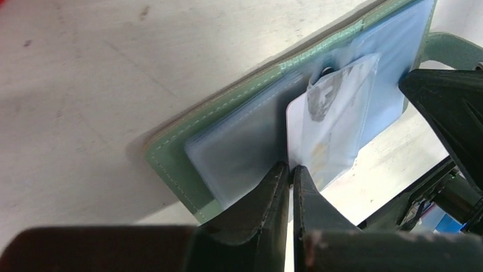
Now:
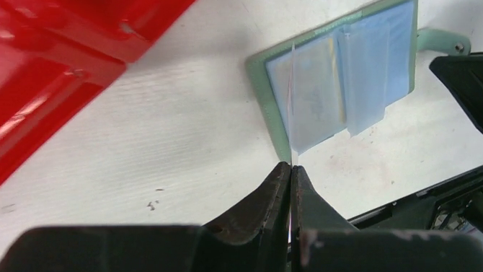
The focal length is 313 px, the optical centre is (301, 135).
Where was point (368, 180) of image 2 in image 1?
[345, 211]
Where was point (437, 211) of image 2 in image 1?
[410, 204]
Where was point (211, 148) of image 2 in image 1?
out of view
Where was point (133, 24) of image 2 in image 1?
out of view
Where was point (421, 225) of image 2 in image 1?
[393, 222]
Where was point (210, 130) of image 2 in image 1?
hidden
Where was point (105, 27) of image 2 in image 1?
out of view
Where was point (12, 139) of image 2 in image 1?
out of view
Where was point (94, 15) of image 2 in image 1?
out of view
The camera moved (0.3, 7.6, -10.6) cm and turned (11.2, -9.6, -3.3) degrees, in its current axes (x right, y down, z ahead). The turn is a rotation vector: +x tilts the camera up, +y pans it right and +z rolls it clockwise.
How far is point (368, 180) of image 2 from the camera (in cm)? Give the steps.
In image 1: (345, 211)
Lens distortion: small
Corrected for the turn = (345, 211) rotated by (-11.2, 9.6, 3.3) degrees = (399, 289)
Parallax in y = 289 - 180 = 109 px
Pixels from centre = 289 - 135 = 154 px
Depth = (focal length * move down - pixels from centre * move ahead) / parallax = (313 * 7.6 - 154 * (-10.6)) / 109 = (2378.8 - (-1632.4)) / 109 = 4011.2 / 109 = 36.8 cm
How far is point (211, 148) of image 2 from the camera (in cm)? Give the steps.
In image 1: out of view, so can't triangulate
Depth by eye: about 24.3 cm
